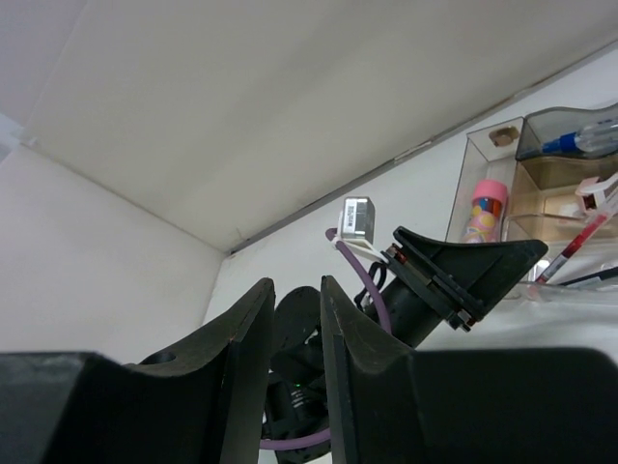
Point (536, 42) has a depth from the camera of 56.2 cm.
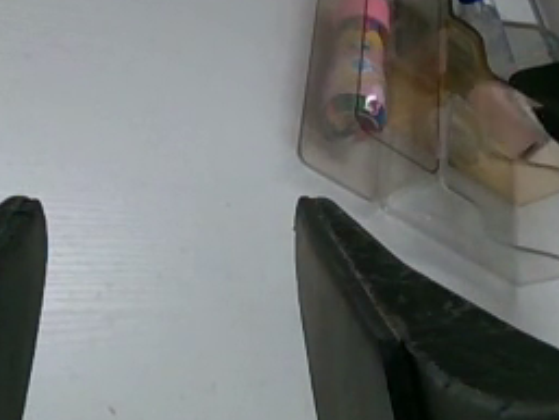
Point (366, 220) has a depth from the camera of 62.9 cm.
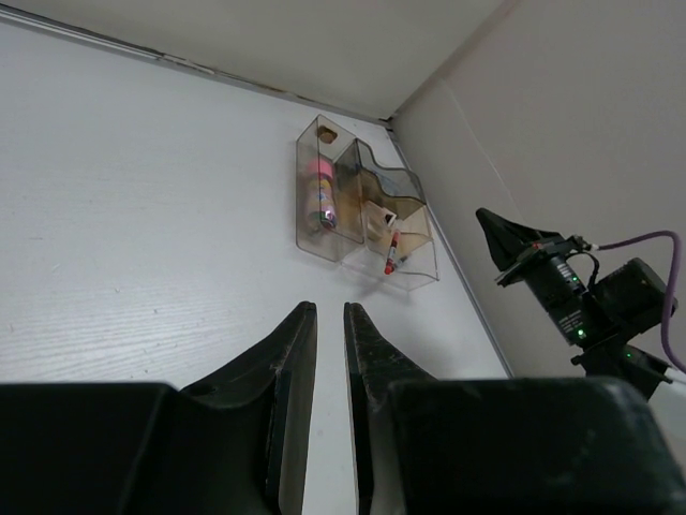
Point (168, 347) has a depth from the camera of 41.5 cm.
